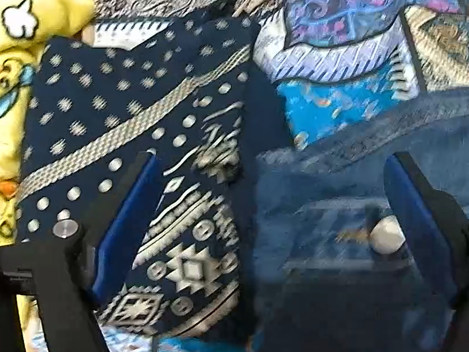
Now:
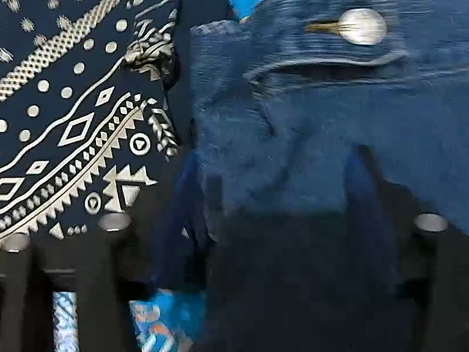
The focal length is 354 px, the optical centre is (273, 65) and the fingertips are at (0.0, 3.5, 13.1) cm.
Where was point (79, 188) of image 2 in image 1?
[144, 257]
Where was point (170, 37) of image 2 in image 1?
[236, 144]
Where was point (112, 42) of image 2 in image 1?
[180, 135]
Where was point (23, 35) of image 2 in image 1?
[95, 113]
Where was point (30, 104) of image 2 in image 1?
[102, 179]
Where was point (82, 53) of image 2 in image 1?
[152, 141]
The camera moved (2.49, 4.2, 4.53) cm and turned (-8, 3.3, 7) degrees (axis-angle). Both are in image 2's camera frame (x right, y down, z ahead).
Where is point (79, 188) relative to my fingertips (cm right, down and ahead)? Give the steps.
Match in image 1: (144, 257)
Lens distortion: too large to triangulate
Depth ≈ 16.9 cm
Right of the camera ≈ -11.0 cm
Down from the camera ≈ 6.9 cm
Offset = (right, down, depth) - fingertips = (-11.0, 6.9, 16.9) - (0.0, 3.5, 13.1) = (-11.0, 3.4, 3.8) cm
If I closed now, would that point be between the fingertips? no
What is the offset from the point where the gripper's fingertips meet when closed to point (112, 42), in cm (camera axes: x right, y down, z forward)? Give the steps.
Match in image 1: (180, 135)
Lens distortion: too large to triangulate
Depth ≈ 21.5 cm
Right of the camera ≈ -10.6 cm
Down from the camera ≈ -1.6 cm
Offset = (right, down, depth) - fingertips = (-10.6, -1.6, 21.5) - (0.0, 3.5, 13.1) = (-10.6, -5.1, 8.4) cm
If I closed now, would that point be between the fingertips? no
